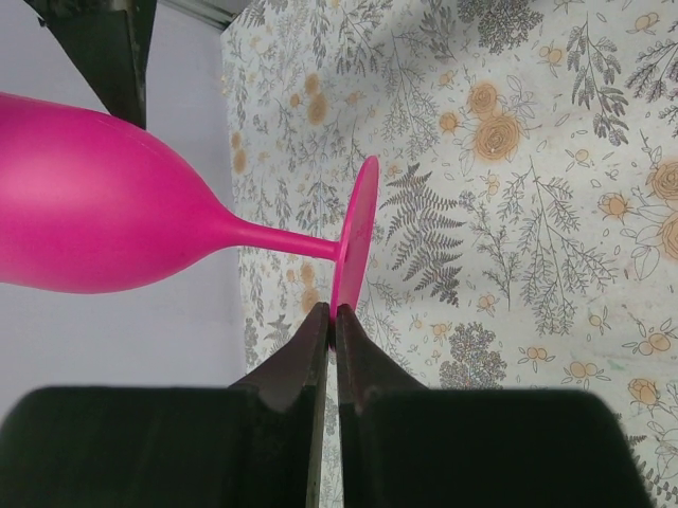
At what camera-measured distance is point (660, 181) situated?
0.963ft

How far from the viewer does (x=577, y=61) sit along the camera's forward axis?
1.089 ft

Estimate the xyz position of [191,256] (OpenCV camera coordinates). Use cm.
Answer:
(-5.9, -0.1, 16.0)

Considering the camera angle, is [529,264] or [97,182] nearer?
[97,182]

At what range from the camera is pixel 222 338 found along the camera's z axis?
69.2cm

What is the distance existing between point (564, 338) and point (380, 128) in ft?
0.966

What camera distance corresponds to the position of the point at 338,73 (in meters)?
0.530

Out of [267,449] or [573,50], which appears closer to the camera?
[267,449]

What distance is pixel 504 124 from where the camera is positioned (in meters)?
0.375

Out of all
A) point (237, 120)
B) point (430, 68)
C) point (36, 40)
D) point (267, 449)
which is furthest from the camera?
point (237, 120)

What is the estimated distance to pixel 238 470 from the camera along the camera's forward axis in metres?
0.033

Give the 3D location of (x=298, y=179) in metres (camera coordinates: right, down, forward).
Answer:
(-0.062, -0.115, 0.590)

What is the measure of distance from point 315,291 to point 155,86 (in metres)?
0.443

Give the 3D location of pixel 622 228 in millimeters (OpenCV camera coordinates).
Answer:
(214, -24, 311)

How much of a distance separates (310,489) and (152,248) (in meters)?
0.110

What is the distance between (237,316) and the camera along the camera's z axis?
70.7 cm

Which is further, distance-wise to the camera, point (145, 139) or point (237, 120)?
point (237, 120)

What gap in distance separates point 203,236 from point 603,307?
30.8 centimetres

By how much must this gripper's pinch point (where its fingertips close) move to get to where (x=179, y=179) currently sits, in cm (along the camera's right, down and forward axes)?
(-5.7, -4.9, 0.4)

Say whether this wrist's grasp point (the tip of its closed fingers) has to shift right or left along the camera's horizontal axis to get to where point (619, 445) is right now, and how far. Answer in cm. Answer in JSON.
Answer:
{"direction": "right", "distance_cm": 2.5}

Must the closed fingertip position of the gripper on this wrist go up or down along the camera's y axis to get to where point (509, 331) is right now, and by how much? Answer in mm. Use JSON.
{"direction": "down", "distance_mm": 47}

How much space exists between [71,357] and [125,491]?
620 millimetres

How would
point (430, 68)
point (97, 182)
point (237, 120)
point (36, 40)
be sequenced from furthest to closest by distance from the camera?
1. point (237, 120)
2. point (36, 40)
3. point (430, 68)
4. point (97, 182)

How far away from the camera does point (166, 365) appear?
2.034ft

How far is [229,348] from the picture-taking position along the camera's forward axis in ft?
2.284

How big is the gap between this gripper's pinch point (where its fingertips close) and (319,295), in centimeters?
40.9

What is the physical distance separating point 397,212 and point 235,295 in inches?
14.55
